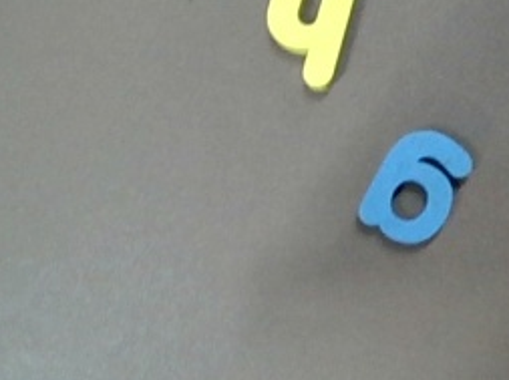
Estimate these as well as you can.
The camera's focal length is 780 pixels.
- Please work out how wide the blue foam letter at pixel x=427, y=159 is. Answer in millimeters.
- Maybe 23 millimeters.
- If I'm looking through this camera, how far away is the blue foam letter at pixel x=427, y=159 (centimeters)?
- I'd say 22.6 centimeters.
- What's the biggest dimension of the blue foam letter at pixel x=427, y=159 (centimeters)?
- around 3.4 centimeters
